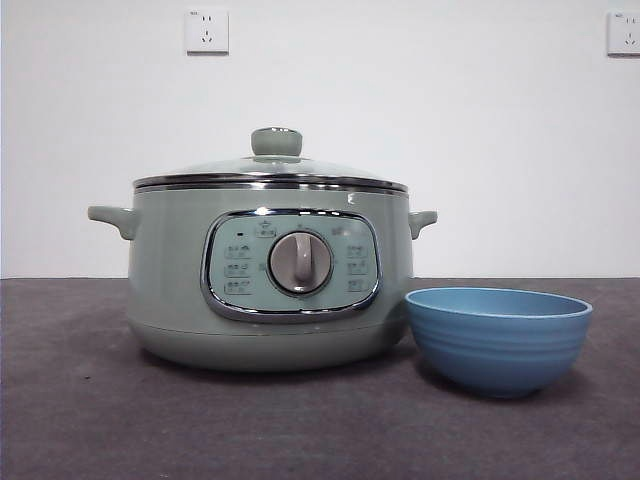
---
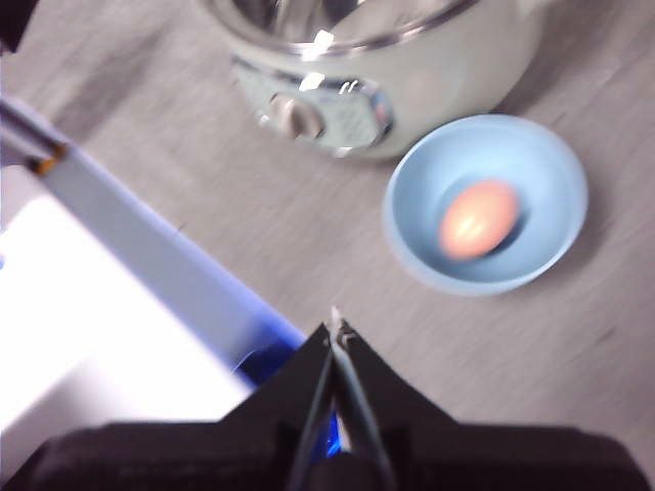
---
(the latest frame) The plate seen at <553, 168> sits 0.305 metres from the camera.
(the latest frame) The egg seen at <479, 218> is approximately 0.043 metres in width.
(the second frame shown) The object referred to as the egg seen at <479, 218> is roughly 0.063 metres long.
